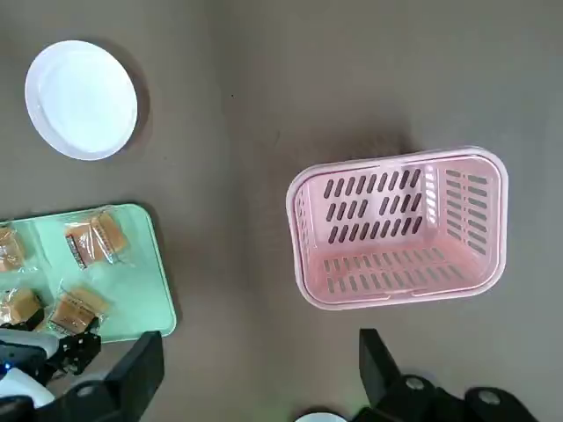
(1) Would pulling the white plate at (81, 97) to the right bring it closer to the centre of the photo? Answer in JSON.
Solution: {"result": "yes"}
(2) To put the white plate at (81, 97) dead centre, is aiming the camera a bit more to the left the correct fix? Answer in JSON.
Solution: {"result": "yes"}
